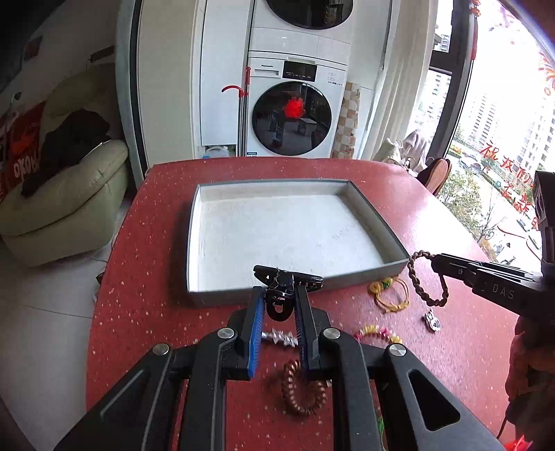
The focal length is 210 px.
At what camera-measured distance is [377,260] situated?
29.8 cm

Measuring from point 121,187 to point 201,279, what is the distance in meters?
0.940

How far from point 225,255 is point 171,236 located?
10.0 cm

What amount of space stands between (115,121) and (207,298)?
131.1 centimetres

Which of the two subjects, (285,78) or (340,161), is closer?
(340,161)

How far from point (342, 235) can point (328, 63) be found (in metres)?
1.179

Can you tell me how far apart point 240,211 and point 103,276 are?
9.63 inches

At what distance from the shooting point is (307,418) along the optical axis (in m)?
0.148

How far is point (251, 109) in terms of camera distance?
1069 millimetres

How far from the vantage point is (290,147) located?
1.289m

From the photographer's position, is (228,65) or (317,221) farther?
(228,65)

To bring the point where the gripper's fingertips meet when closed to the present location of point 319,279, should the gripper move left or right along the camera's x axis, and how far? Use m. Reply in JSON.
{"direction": "right", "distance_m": 0.024}

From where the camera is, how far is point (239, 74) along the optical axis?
92.8 centimetres

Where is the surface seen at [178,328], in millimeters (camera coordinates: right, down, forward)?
(-112, 100, 202)

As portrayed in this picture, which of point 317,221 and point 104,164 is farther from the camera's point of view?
point 104,164

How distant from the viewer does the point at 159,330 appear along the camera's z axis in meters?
0.195

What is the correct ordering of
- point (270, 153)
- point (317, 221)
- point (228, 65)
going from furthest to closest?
point (270, 153)
point (228, 65)
point (317, 221)

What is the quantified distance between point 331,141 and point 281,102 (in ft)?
1.433

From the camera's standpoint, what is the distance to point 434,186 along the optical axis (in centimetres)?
78.9

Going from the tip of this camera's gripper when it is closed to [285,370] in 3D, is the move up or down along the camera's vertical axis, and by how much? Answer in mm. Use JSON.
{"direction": "down", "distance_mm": 85}

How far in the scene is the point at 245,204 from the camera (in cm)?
36.2

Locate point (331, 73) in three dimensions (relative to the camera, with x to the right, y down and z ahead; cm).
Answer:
(30.2, -96.8, 96.6)

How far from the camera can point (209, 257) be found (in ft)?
0.901

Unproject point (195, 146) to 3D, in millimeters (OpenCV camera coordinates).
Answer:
(-419, -452, 936)

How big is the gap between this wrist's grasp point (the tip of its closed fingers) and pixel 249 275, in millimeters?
136

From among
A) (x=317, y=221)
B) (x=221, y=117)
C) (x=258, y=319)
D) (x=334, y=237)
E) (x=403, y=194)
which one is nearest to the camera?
(x=258, y=319)

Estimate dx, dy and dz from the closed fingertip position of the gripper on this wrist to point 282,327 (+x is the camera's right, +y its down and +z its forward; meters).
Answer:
(0.003, 0.063, 0.089)
